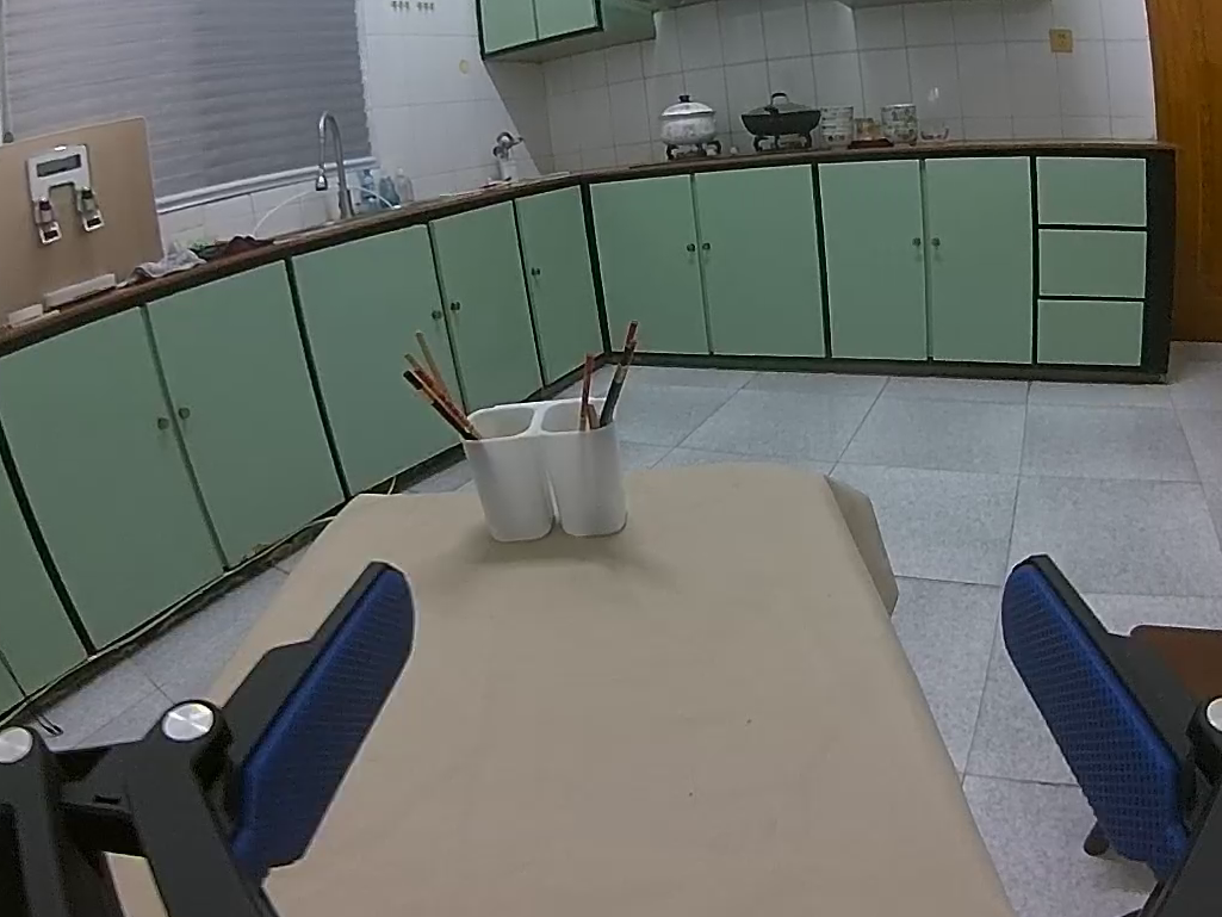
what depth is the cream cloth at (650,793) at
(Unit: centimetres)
About 39.8 cm
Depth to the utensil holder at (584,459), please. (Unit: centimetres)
About 68.0 cm
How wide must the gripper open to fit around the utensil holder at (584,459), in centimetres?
About 7.3 cm
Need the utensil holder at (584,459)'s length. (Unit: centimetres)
About 14.0 cm
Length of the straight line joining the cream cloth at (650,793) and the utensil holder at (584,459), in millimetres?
About 342 mm
